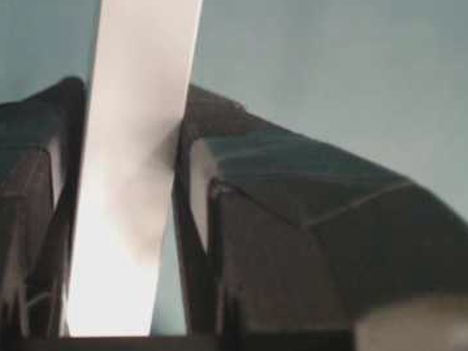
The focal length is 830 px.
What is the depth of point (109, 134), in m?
0.129
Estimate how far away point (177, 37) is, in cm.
12.4
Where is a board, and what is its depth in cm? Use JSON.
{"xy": [161, 8], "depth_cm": 12.3}
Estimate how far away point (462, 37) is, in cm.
38.1
